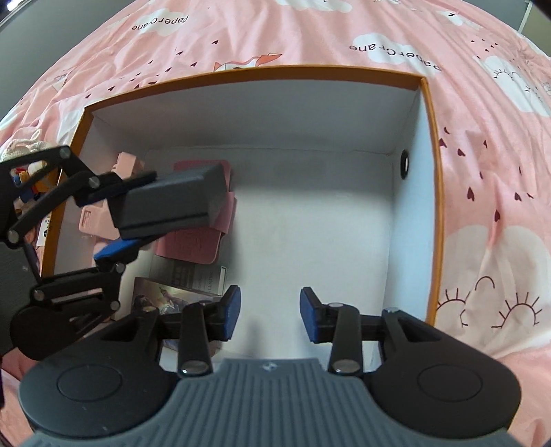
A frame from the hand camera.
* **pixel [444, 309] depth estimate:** 18 cm
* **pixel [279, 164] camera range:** 25 cm
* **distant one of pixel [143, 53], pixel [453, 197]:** Pixel [143, 53]
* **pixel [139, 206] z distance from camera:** 15 cm
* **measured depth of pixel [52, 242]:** 17 cm
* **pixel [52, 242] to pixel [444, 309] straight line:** 36 cm
